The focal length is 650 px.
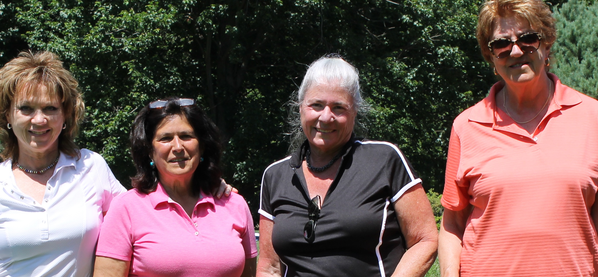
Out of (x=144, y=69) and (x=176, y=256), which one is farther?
(x=144, y=69)

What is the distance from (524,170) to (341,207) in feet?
2.48

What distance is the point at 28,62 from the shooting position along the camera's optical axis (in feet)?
10.3

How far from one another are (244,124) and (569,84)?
9359 millimetres

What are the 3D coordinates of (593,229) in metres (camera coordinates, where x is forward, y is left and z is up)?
(2.61, -1.17, -0.36)

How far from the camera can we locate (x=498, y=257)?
2.64m

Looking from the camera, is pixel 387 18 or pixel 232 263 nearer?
pixel 232 263

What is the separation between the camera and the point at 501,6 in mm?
2773

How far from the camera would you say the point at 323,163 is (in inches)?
118

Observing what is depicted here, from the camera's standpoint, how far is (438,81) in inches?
794

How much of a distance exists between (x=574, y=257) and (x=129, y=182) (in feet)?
62.2

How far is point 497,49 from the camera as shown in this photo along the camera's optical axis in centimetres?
277

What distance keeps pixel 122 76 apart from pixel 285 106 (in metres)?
4.97

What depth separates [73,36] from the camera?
18.7 meters

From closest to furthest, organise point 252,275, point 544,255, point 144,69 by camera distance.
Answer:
1. point 544,255
2. point 252,275
3. point 144,69

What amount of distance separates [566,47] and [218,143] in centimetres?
1799

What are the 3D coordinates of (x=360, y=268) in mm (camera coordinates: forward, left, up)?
(2745, -258, -547)

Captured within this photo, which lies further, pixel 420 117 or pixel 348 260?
pixel 420 117

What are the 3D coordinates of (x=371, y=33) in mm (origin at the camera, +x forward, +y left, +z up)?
(20230, -2256, 3249)

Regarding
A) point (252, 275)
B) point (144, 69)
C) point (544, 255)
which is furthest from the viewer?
point (144, 69)

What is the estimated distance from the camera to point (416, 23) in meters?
19.1

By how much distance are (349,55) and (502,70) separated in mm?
16041

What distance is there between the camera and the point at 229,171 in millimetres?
19707
